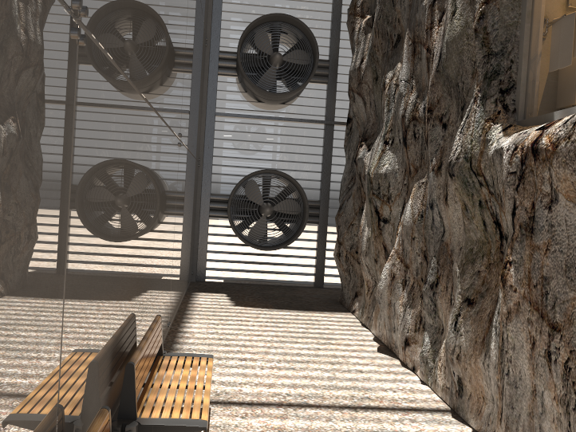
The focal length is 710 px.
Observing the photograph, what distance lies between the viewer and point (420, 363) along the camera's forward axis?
7545mm

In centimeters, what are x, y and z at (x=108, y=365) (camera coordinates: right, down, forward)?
(-107, 90, 424)

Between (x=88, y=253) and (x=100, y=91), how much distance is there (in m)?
0.79

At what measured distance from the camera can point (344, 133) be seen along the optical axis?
50.7ft

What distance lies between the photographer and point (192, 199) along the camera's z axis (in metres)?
13.1

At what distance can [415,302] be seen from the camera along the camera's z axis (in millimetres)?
8213

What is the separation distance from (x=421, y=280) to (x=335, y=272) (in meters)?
7.38

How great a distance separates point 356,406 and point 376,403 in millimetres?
257

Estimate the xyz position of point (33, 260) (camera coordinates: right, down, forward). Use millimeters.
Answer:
(-868, 151, 2429)

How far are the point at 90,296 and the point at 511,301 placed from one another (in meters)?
3.04

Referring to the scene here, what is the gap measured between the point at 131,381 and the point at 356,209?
826 centimetres

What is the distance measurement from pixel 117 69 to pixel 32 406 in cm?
203

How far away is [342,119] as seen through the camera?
50.7ft

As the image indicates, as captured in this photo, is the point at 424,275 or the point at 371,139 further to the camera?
the point at 371,139

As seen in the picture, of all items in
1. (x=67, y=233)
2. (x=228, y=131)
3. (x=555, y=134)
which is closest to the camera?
(x=67, y=233)

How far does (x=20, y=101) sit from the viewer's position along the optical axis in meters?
2.17

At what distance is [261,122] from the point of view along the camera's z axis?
15309 mm

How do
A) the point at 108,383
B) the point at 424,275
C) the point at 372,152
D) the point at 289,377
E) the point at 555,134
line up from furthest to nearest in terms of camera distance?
the point at 372,152 > the point at 424,275 > the point at 289,377 > the point at 555,134 > the point at 108,383

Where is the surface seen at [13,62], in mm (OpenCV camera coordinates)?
(-801, -449, 2082)

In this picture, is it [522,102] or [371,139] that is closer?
[522,102]

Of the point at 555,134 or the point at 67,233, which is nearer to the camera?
the point at 67,233

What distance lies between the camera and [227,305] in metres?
12.0

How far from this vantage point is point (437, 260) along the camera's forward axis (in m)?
7.46
